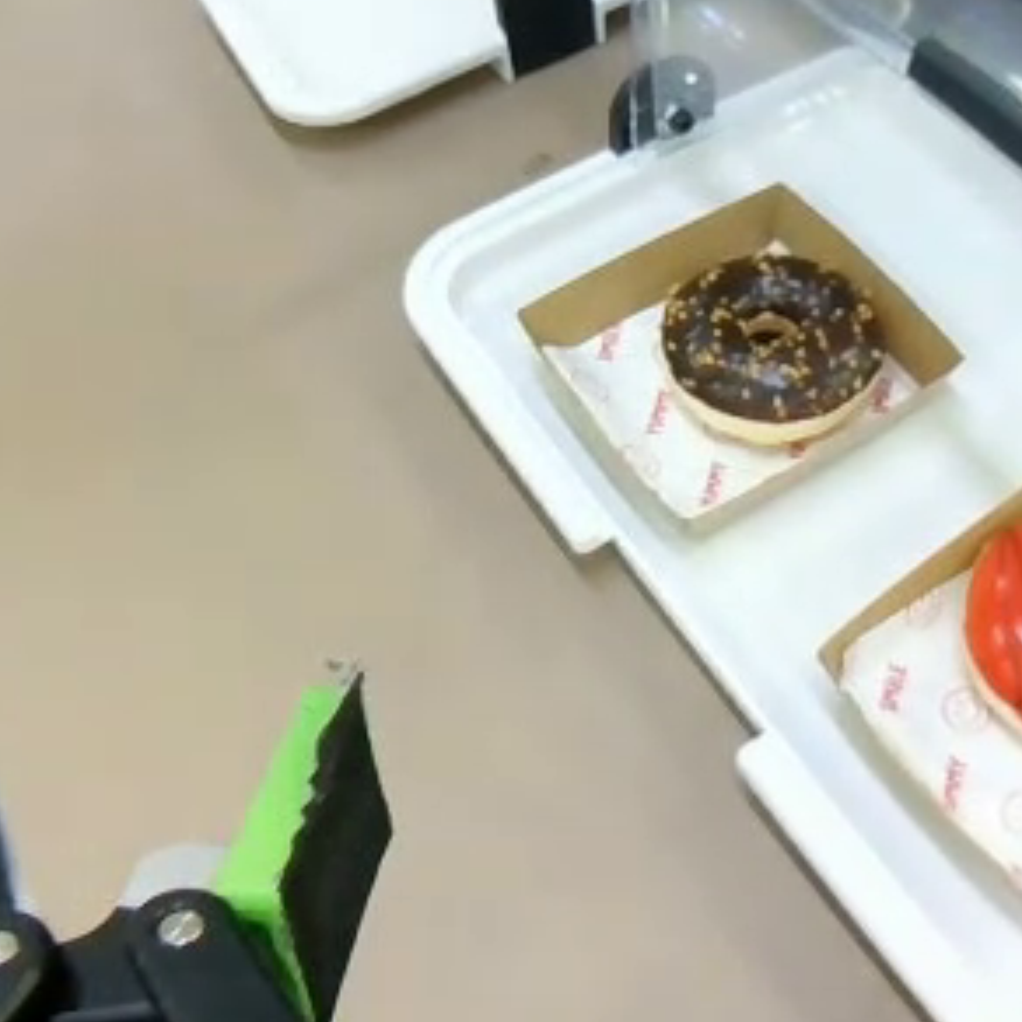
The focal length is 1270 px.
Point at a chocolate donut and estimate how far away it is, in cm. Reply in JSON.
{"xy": [775, 351], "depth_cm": 52.0}
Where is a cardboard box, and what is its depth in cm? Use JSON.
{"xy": [698, 477], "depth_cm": 50.9}
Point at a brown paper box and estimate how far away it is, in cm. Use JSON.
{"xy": [635, 281], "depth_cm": 55.5}
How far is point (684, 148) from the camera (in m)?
0.600
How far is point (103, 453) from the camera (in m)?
0.532
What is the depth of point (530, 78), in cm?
67.9
